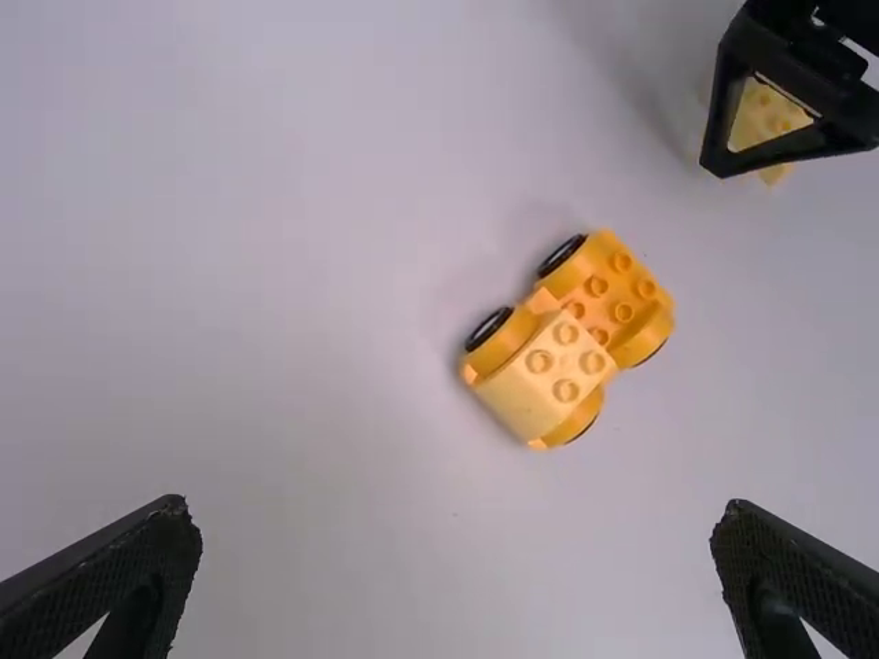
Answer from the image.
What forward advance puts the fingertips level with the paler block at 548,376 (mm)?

114 mm along the approach axis.

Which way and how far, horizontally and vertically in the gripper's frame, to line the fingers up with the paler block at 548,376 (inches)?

Move the gripper 1.5 in to the right and 1.4 in down.

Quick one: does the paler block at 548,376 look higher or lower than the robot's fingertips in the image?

The paler block at 548,376 is higher in the image.

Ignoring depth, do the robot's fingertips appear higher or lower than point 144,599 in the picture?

In the picture, the robot's fingertips appear higher than point 144,599.

